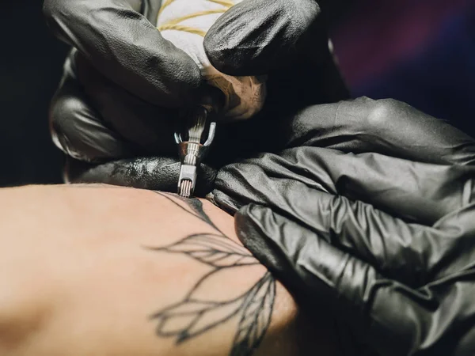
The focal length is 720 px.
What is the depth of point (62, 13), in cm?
27.7
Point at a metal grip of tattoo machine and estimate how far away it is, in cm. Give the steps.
Position in the image: (194, 148)
Edge pixels: (182, 195), (204, 104)
Size in the image = sqrt((204 - 182)**2 + (195 - 104)**2) = 94 px
Physical size ~ 3.6 cm
Depth = focal length * physical size / size in the image = 720 * 3.6 / 94 = 27.6 cm
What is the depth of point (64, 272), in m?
0.222
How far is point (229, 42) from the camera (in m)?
0.257
